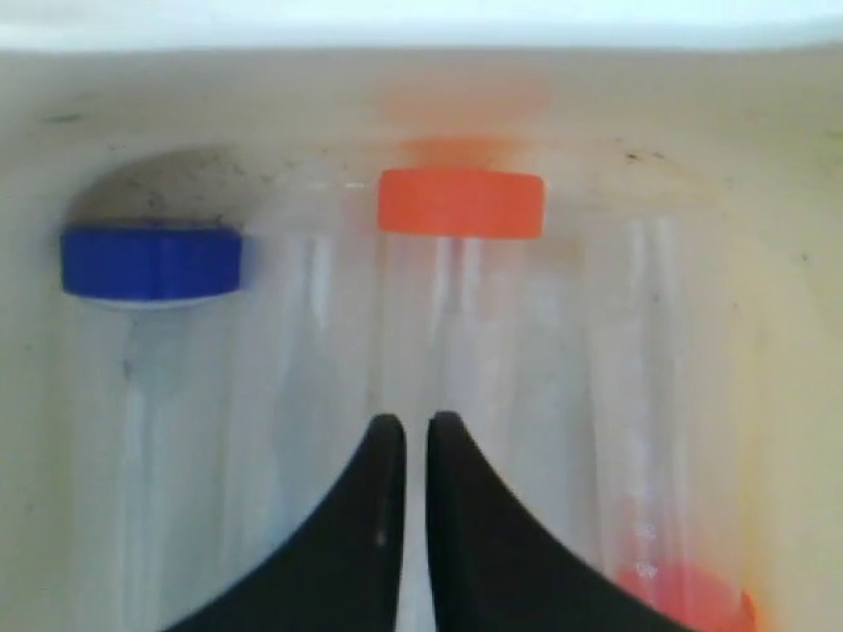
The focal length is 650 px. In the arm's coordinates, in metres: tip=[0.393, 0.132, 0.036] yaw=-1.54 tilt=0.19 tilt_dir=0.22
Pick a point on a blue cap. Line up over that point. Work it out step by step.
Blue cap: pixel (150, 260)
Going straight down, the gripper lands at: (419, 408)
Gap right in the image ≈ -0.048 m
Gap up in the image ≈ 0.036 m
Image right, in the arm's axes = (cos(yaw), sin(yaw)) = (cos(-1.54), sin(-1.54)) = (0.031, -1.000)
Image up, in the arm's axes = (-sin(yaw), cos(yaw)) = (1.000, 0.031)
Move = gap right · image right + gap up · image up = -0.048 · (0.031, -1.000) + 0.036 · (1.000, 0.031) = (0.035, 0.049) m
Goal = tip + move = (0.393, 0.132) + (0.035, 0.049) = (0.428, 0.181) m
Length of the move = √(0.035² + 0.049²) = 0.060 m
Lined up to begin with (within 0.02 m)? 0.060 ≥ 0.02, so no
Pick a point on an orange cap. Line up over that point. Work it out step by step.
Orange cap: pixel (426, 200)
Going straight down, the gripper lands at: (419, 408)
Gap right in the image ≈ 0.000 m
Gap up in the image ≈ 0.048 m
Image right, in the arm's axes = (cos(yaw), sin(yaw)) = (cos(-1.54), sin(-1.54)) = (0.031, -1.000)
Image up, in the arm's axes = (-sin(yaw), cos(yaw)) = (1.000, 0.031)
Move = gap right · image right + gap up · image up = 0.000 · (0.031, -1.000) + 0.048 · (1.000, 0.031) = (0.048, 0.001) m
Goal = tip + move = (0.393, 0.132) + (0.048, 0.001) = (0.441, 0.133) m
Length of the move = √(0.048² + 0.001²) = 0.048 m
Lined up to begin with (within 0.02 m)? 0.048 ≥ 0.02, so no
